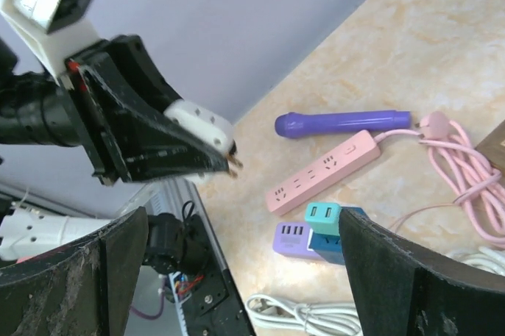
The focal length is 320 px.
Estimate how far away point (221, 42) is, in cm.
68.2
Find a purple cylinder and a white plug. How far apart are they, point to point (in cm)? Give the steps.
Purple cylinder: pixel (341, 123), depth ≈ 52.7 cm
White plug: pixel (199, 121), depth ≈ 24.2 cm
Difference in the image plane ≈ 19.3 cm
Depth difference = 52.7 - 24.2 = 28.5 cm
Straight-line distance = √(difference in the image plane² + depth difference²) = √(19.3² + 28.5²) = 34.4 cm
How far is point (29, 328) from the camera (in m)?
0.067
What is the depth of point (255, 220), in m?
0.587
